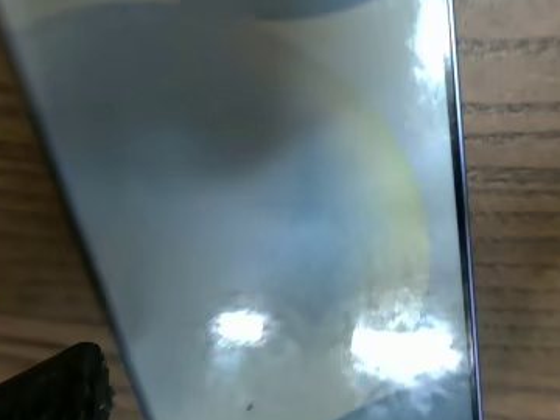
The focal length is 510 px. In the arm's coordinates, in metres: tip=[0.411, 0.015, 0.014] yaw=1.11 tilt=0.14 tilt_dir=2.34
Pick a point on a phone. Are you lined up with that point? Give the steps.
Phone: pixel (232, 47)
Spot straight below the gripper: (349, 338)
Offset right in the picture ≈ -0.021 m
Offset up in the picture ≈ 0.058 m
Picture right, in the arm's axes = (cos(yaw), sin(yaw)) = (cos(1.11), sin(1.11)) = (0.445, 0.896)
Picture up, in the arm's axes = (-sin(yaw), cos(yaw)) = (-0.896, 0.445)
Move = offset right · picture right + offset up · picture up = -0.021 · (0.445, 0.896) + 0.058 · (-0.896, 0.445) = (-0.061, 0.007) m
Goal = tip + move = (0.411, 0.015) + (-0.061, 0.007) = (0.350, 0.022) m
Distance to move = √((-0.061)² + 0.007²) = 0.061 m
Lined up (within 0.02 m)? 0.061 ≥ 0.02, so no
